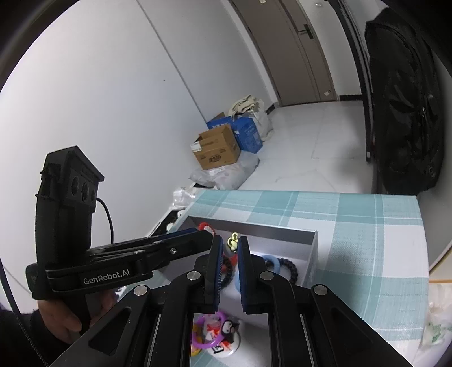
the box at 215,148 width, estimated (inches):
11.4
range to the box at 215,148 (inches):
42.1
